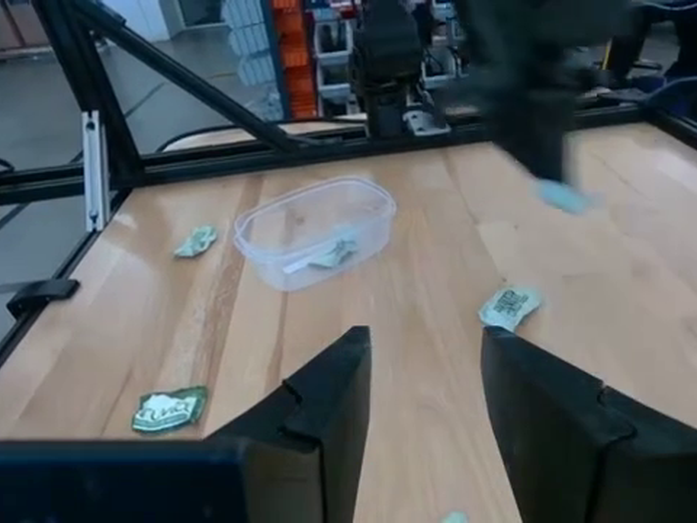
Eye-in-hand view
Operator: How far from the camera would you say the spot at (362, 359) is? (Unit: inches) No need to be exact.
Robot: That's 3 in.
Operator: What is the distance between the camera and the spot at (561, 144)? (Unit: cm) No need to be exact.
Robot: Roughly 33 cm.
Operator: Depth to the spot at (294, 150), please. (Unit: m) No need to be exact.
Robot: 0.65 m or so.
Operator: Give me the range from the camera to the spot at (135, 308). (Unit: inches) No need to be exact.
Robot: 17 in or so.
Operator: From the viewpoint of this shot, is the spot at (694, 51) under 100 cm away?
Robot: No.
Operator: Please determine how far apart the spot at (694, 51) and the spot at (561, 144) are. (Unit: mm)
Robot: Straight line: 3142 mm.
